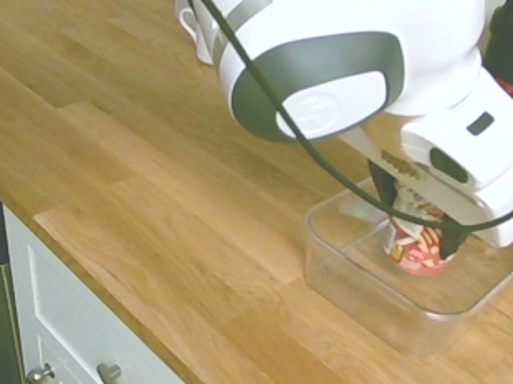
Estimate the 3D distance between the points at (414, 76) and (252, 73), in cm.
11.0
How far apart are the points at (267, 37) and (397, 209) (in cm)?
31.5
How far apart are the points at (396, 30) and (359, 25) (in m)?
0.023
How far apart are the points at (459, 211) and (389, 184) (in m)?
0.100
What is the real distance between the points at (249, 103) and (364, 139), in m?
0.201
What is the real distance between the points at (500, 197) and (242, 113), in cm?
19.4
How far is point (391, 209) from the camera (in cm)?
63.3
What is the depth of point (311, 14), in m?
0.374
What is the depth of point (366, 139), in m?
0.563
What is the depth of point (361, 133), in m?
0.562
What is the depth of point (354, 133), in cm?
57.3
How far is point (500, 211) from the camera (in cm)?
45.6
